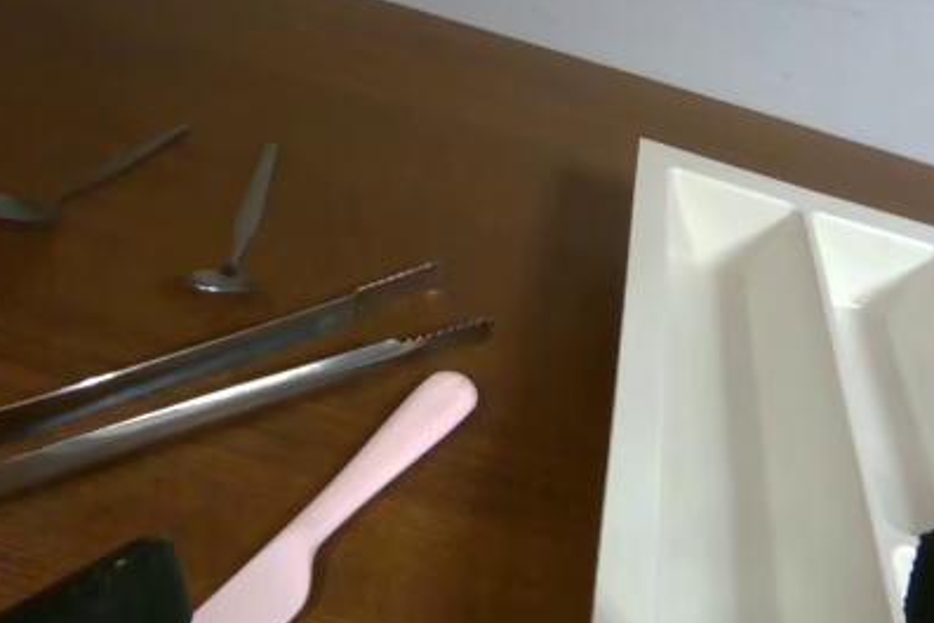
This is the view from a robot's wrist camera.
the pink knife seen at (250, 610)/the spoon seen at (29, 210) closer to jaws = pink knife
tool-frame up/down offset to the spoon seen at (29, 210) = 0.034 m down
